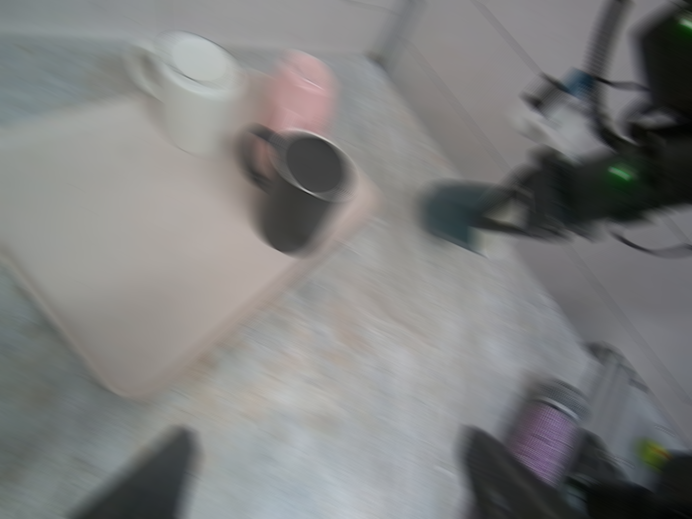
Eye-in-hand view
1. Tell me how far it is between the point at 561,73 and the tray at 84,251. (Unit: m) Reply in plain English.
About 0.688 meters, straight-line.
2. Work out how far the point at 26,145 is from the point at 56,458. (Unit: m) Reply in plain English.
About 0.262 meters apart.
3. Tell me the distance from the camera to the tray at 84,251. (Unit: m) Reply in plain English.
0.241 meters from the camera.
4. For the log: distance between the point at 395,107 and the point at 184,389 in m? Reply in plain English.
They're about 0.589 meters apart.
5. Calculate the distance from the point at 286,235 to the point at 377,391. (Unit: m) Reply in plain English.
~0.185 meters
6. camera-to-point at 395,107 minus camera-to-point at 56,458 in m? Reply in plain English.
By about 0.425 meters.
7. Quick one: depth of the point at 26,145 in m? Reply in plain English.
0.260 meters or so.
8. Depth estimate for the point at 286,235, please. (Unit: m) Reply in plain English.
Estimated at 0.306 meters.
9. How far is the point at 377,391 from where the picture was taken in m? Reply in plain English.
I'd say 0.311 meters.
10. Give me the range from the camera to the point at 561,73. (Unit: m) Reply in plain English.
The depth is 0.502 meters.
